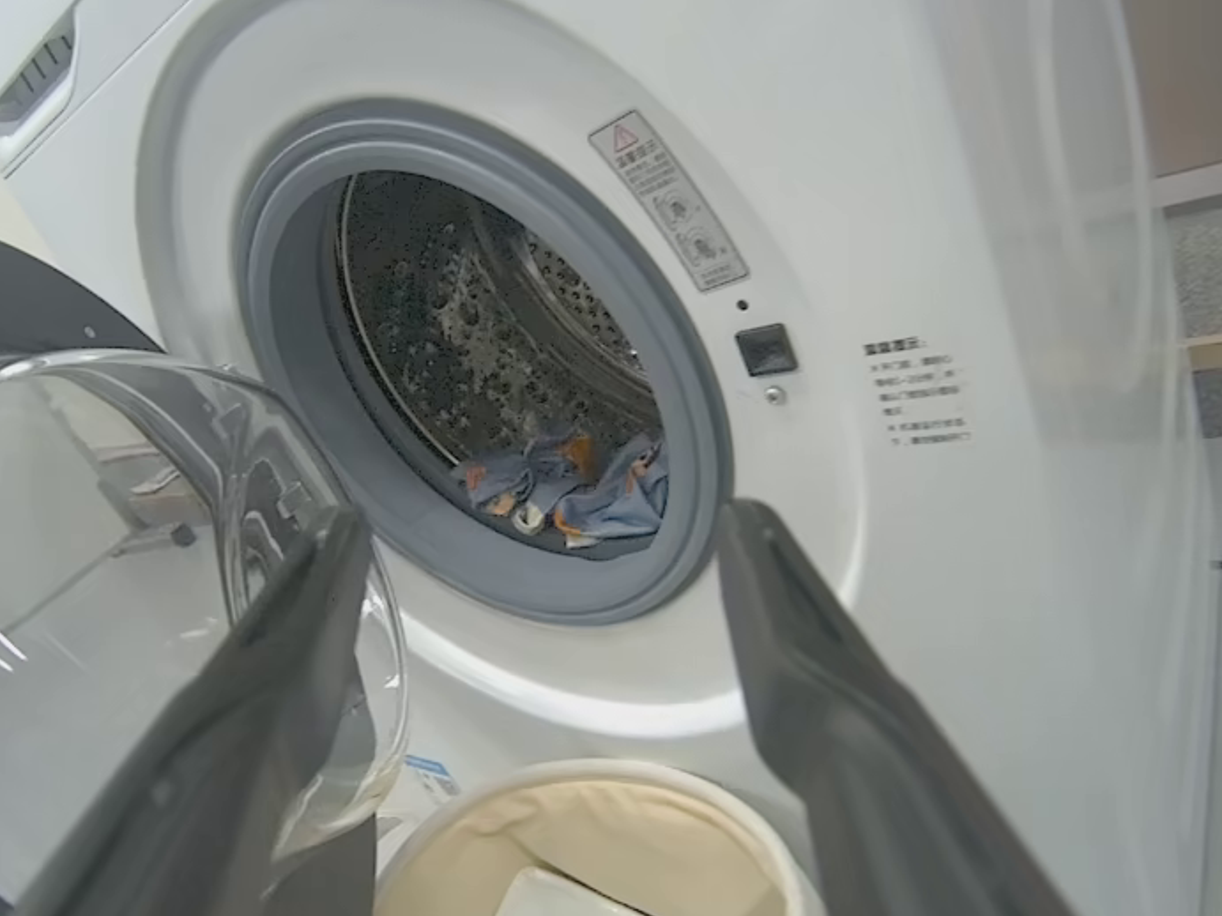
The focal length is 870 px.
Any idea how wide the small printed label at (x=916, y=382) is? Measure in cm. 3.2
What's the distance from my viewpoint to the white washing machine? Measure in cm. 36.7
